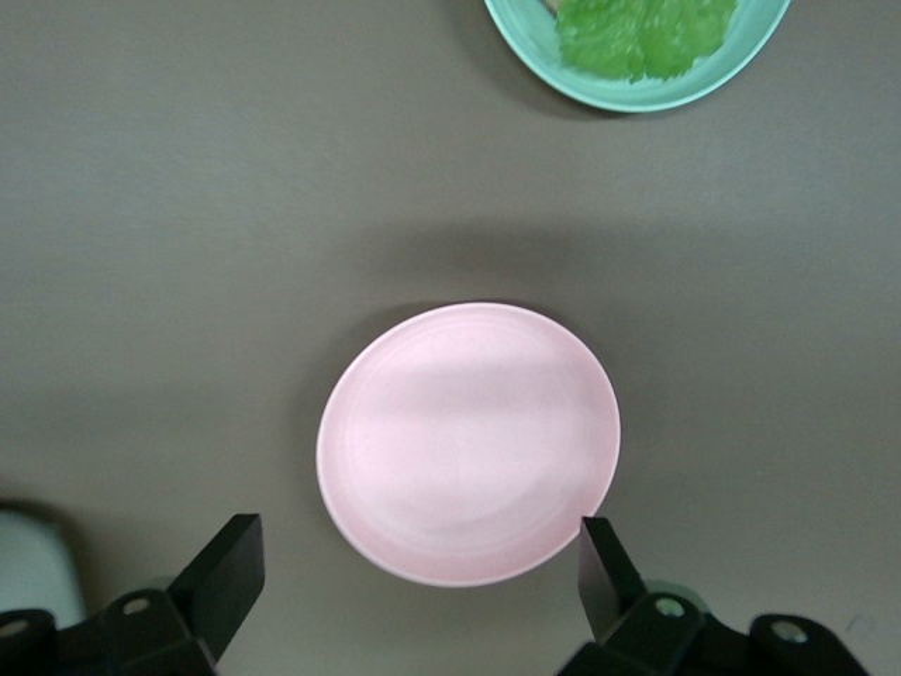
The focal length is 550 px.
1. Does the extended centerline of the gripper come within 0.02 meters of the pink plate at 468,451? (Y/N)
N
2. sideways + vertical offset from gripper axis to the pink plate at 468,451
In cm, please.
1.9 centimeters to the right, 2.9 centimeters down
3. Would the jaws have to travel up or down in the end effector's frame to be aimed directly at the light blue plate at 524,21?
up
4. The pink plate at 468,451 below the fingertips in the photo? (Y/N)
N
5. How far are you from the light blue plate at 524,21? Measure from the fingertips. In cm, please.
~28.4 centimeters
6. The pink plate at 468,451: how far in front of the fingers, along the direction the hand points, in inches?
~8.1 inches
